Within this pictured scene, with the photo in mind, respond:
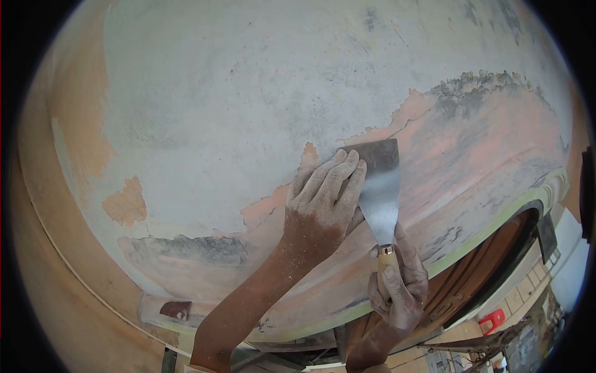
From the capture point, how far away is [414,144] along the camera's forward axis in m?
0.213

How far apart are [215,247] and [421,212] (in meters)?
0.353

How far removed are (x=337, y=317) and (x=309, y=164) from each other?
257 millimetres

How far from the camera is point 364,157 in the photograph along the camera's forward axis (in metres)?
0.207

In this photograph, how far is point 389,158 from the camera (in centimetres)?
20.1

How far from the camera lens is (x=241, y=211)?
25.4 cm

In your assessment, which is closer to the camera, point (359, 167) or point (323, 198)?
point (323, 198)

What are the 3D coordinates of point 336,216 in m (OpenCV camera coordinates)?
(0.031, 0.020, 0.174)

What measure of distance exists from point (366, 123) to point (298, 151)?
0.084 m

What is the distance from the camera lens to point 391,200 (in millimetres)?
199

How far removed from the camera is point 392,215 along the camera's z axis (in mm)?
198

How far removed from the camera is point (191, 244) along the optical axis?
287mm

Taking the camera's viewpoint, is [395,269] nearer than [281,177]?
Yes

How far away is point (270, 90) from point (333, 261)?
0.286m

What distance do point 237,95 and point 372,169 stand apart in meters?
0.168

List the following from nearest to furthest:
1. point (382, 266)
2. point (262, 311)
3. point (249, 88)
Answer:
1. point (249, 88)
2. point (382, 266)
3. point (262, 311)

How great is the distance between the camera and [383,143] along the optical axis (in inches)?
7.98

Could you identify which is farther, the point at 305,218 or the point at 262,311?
the point at 262,311

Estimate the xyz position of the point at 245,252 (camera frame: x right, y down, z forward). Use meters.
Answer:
(-0.096, 0.096, 0.299)

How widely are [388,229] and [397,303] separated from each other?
0.084 m

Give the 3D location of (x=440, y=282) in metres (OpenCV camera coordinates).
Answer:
(0.678, 0.437, 0.687)

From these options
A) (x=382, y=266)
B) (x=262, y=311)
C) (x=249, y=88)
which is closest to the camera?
(x=249, y=88)

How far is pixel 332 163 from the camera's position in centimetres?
20.0
